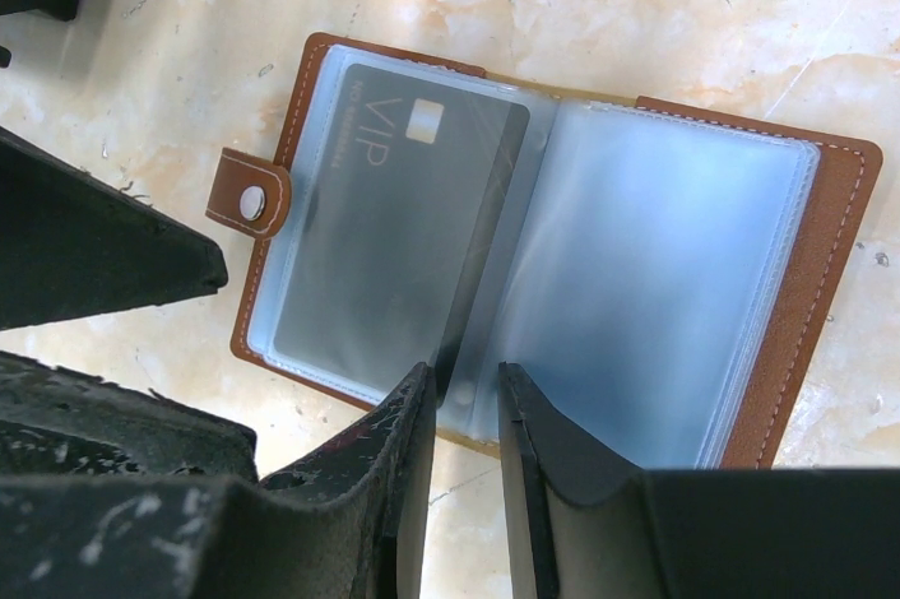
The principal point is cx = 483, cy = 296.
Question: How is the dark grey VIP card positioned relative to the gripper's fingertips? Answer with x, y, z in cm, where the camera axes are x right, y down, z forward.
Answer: -1.2, -6.3, 0.1

